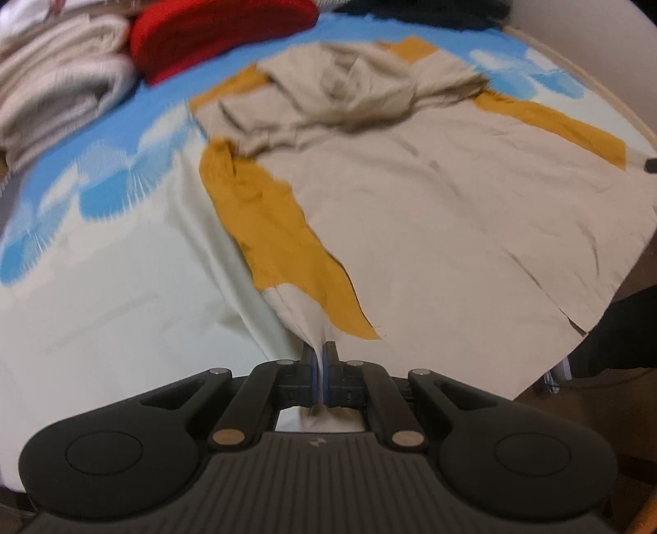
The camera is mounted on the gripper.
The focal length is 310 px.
(1) Camera-to-spot at pixel 570,261 range in centimeters?
Solution: About 29.9 centimetres.
(2) Camera-to-spot at pixel 430,392 range in centimeters?
Solution: About 8.1 centimetres.
(3) Camera-to-spot at pixel 476,145 range in centimeters?
Solution: About 41.5 centimetres.
(4) Camera-to-spot at pixel 374,119 range in centimeters?
Solution: About 45.3 centimetres.
